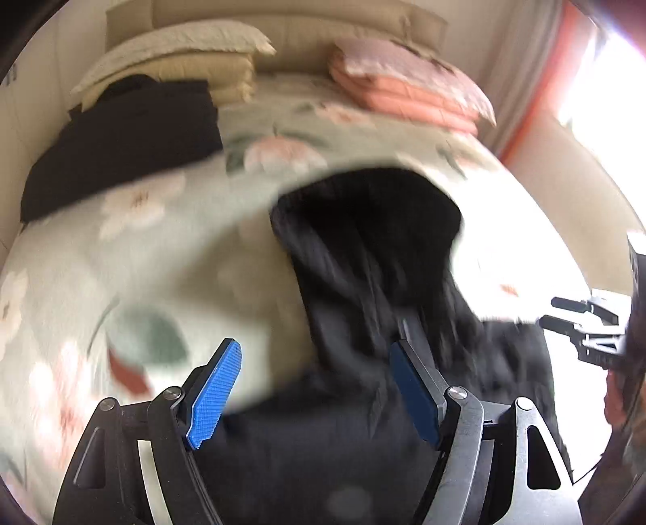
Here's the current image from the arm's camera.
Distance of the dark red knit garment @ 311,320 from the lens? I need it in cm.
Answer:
not in this picture
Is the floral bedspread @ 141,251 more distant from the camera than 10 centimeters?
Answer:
yes
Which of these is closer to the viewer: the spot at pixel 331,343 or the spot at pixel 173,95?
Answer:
spot at pixel 331,343
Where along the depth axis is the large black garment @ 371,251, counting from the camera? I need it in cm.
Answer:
31.8
